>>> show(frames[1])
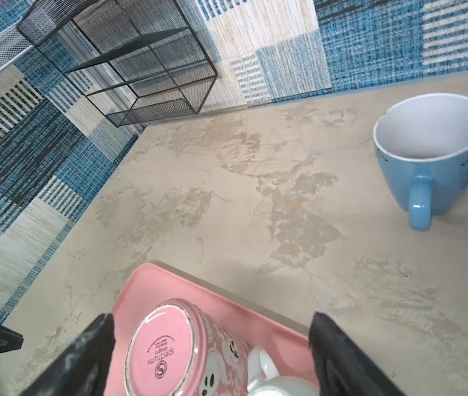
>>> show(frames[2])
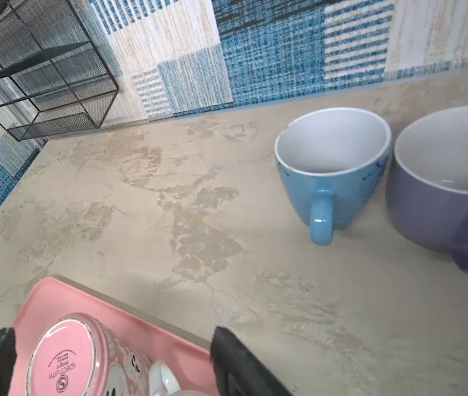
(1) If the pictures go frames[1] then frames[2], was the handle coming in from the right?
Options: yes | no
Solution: yes
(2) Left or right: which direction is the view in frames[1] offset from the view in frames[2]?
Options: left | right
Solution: left
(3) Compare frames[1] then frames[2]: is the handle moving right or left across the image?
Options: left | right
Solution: left
